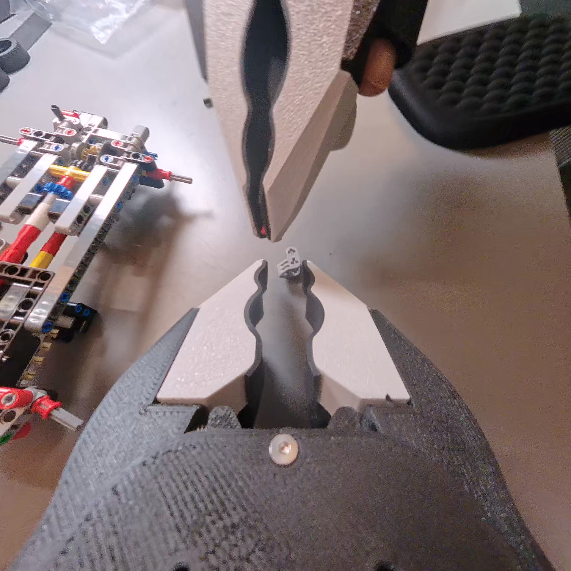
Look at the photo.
Prompt: Can you estimate how far the surface at (x=84, y=161) is from the surface at (x=243, y=34), in centimeters? Answer in JSON.
Response: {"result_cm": 14.3}

Prompt: Length of the straight line joining the surface at (x=514, y=364) and the surface at (x=122, y=296), in centimeters? Answer in JSON.
Response: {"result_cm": 25.2}

Prompt: Given the surface at (x=84, y=161) and the surface at (x=395, y=348), return the one farther from the camera. Answer in JSON.
Response: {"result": "surface at (x=84, y=161)"}

Prompt: How far apart, point to point, are the surface at (x=451, y=3) and the surface at (x=395, y=348), in centimeters? Answer in JSON.
Response: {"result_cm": 42.1}

Prompt: For this image, determine the depth of the surface at (x=514, y=364). Report lengths in centimeters. Answer in JSON.
Response: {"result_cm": 13.8}

Prompt: From this vantage point, how far off is the surface at (x=451, y=3), in centimeters? Answer in JSON.
Response: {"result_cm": 27.2}

